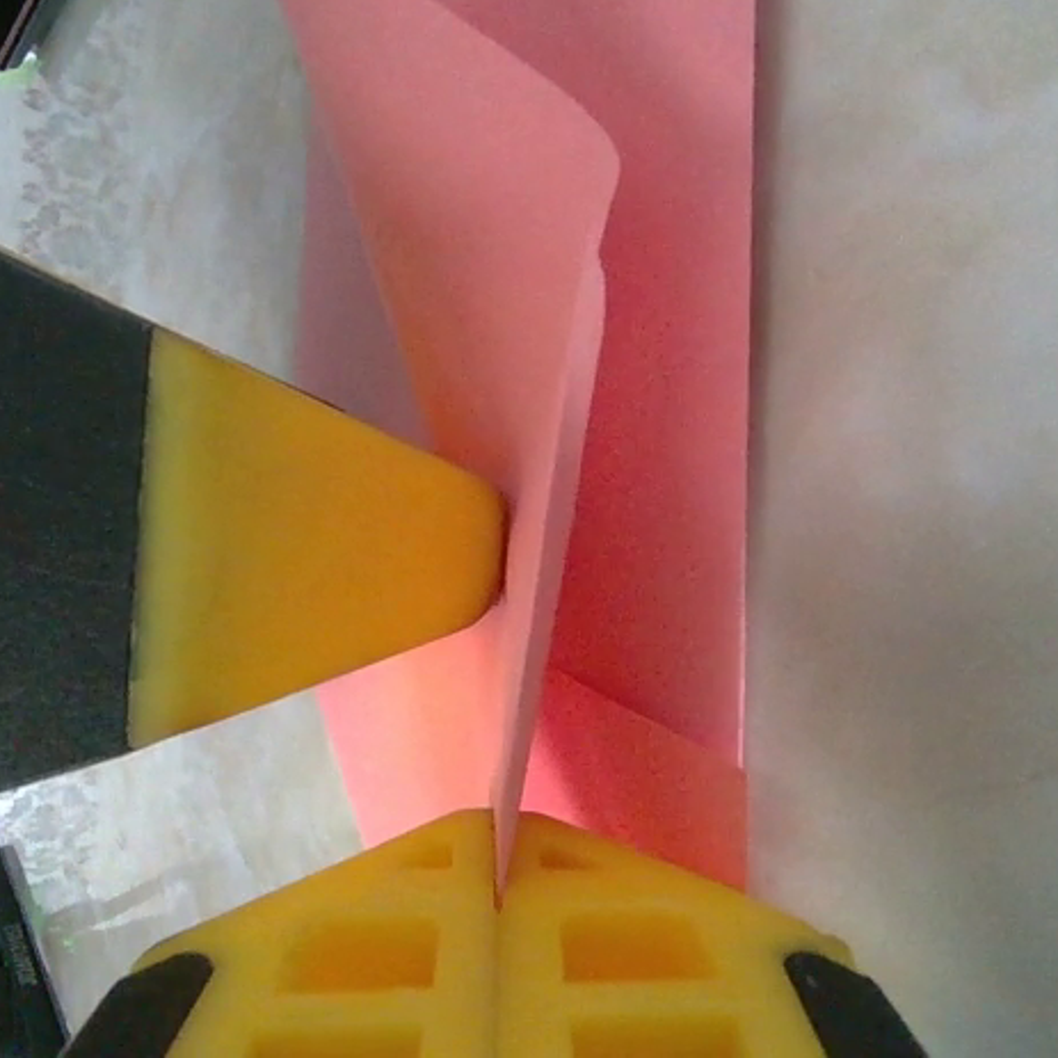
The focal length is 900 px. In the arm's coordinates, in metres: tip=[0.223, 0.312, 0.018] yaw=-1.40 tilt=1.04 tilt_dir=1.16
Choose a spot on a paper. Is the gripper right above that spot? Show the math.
Paper: at (672, 419)
Going straight down, the gripper lands at: (572, 840)
Gap right in the picture ≈ 0.016 m
Gap up in the picture ≈ 0.045 m
Picture right, in the arm's axes = (cos(yaw), sin(yaw)) = (cos(-1.40), sin(-1.40)) = (0.170, -0.985)
Picture up, in the arm's axes = (-sin(yaw), cos(yaw)) = (0.985, 0.170)
Move = gap right × picture right + gap up × picture up = 0.016 × (0.170, -0.985) + 0.045 × (0.985, 0.170) = (0.047, -0.008) m
New position = tip + move = (0.223, 0.312) + (0.047, -0.008) = (0.270, 0.304) m
Length of the move = √(0.047² + (-0.008)²) = 0.048 m
Lined up (within 0.02 m)? 0.048 ≥ 0.02, so no
